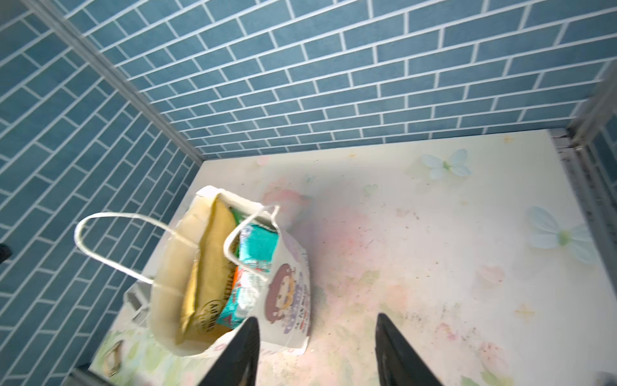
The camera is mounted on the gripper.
Q: Depth estimate for the point at (136, 314), please. In inches, please. A rough figure will do. Digits only.
A: 24
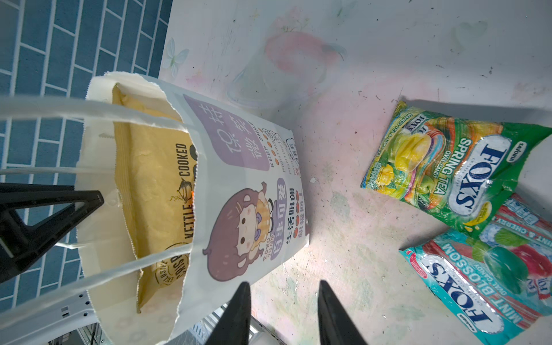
Q: Depth estimate for the point at (312, 51), please. In inches, please. A rough figure will do. Digits only.
A: 15
